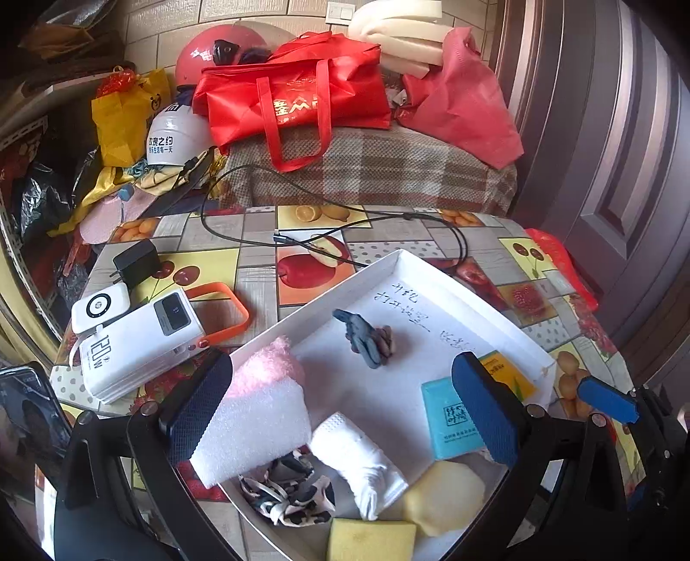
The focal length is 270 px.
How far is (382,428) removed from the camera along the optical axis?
0.675 feet

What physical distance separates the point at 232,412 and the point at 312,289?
20.3 centimetres

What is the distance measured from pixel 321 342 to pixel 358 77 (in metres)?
0.483

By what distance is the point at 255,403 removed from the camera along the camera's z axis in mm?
148

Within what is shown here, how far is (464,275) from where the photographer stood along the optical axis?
38.2cm

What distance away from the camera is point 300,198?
0.574 m

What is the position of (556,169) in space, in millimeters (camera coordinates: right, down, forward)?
(648, -340, 548)

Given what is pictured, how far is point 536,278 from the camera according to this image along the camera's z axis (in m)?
0.397

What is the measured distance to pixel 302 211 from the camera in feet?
1.469

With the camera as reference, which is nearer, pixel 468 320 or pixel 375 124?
pixel 468 320

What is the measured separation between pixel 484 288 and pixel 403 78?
0.576 meters

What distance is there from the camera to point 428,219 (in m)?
0.488

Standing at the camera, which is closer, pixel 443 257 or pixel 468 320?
pixel 468 320

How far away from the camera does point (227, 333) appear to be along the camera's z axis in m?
0.248

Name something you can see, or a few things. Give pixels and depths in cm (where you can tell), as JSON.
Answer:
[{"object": "pale round sponge", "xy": [444, 496], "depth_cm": 14.3}, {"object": "rolled white sock", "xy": [357, 462], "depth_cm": 15.6}, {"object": "teal tissue pack", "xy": [448, 423], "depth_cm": 18.4}, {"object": "black-and-white scrunchie", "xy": [289, 492], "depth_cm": 13.8}, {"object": "grey glove", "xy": [362, 340], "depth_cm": 23.2}, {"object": "phone", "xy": [30, 414]}]

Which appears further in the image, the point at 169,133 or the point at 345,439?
the point at 169,133

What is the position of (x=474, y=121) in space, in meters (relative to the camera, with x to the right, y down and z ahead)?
(0.296, -0.359, 0.460)

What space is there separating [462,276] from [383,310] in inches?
6.35
